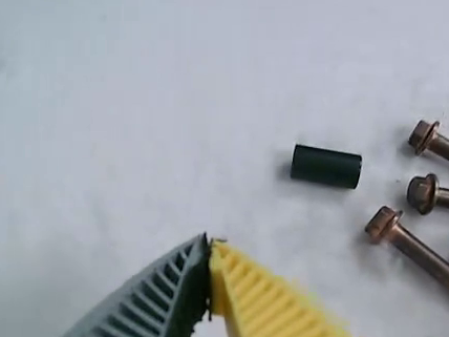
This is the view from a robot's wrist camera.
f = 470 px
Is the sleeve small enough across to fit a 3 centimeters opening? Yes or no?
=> yes
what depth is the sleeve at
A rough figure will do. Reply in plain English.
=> From where the picture was taken, the sleeve is about 22 centimeters away.
